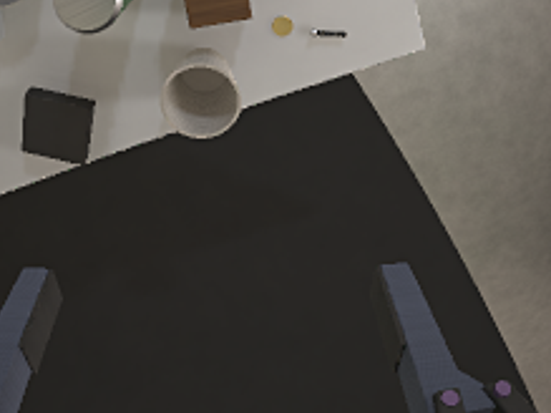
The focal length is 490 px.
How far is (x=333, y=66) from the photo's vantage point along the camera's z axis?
0.49m

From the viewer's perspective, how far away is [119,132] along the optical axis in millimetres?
511

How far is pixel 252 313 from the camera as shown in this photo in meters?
0.73

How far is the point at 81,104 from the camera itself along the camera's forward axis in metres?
0.47

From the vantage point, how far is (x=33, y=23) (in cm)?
42.7

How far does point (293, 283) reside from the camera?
75.1 cm

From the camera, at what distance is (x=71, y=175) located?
4.326 feet

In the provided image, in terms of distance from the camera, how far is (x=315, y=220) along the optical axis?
33.40 inches

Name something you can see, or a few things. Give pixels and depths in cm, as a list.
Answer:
- cup (202, 94): 48.5 cm
- box (56, 124): 47.4 cm
